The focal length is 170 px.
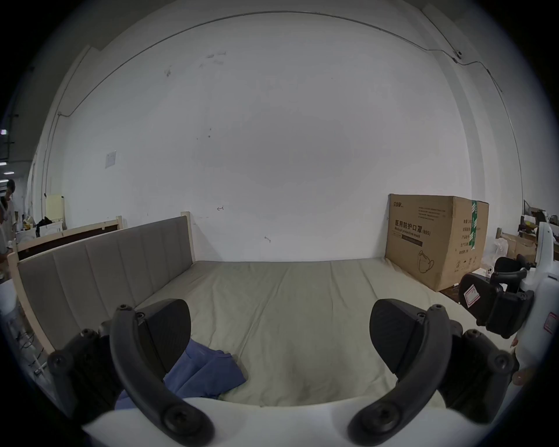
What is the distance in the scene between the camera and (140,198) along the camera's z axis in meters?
1.109

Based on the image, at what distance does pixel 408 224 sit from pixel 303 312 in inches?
33.85

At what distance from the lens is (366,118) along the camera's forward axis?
3.215 ft

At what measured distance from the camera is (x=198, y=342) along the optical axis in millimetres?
404

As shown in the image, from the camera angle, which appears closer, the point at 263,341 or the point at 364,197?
the point at 263,341

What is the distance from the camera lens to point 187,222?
42.74 inches

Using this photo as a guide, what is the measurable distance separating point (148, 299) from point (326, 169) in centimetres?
130.5

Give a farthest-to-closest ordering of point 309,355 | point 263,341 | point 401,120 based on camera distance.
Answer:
1. point 401,120
2. point 263,341
3. point 309,355

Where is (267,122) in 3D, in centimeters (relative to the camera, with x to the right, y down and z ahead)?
(-8.8, -71.2, 101.5)

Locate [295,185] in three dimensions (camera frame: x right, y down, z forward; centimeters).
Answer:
(10.4, -26.1, 108.4)

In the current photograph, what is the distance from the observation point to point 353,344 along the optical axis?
0.396 m

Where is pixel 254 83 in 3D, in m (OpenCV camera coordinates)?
(-0.197, -1.073, 0.957)

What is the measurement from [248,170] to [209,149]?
1.122ft

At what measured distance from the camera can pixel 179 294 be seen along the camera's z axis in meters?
0.681

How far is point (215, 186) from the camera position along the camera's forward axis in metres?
1.092

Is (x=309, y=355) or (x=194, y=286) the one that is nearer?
(x=309, y=355)

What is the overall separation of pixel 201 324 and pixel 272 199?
2.778 feet

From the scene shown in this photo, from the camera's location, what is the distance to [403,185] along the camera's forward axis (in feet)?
3.473

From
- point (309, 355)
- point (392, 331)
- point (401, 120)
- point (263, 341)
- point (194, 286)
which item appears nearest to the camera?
point (392, 331)

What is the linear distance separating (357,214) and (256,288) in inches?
33.23

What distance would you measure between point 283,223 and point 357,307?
70.9cm

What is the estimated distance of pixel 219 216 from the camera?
1.125 metres

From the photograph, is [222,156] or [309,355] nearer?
[309,355]
